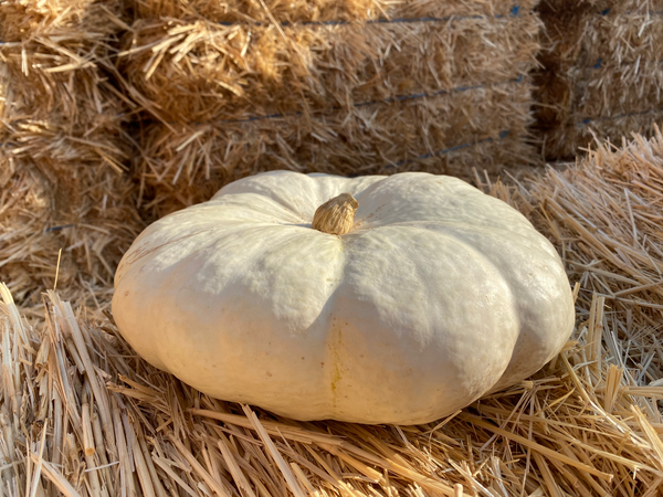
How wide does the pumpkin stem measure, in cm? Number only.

2.9

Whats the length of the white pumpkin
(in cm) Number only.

32.3

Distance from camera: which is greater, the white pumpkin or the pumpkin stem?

pumpkin stem

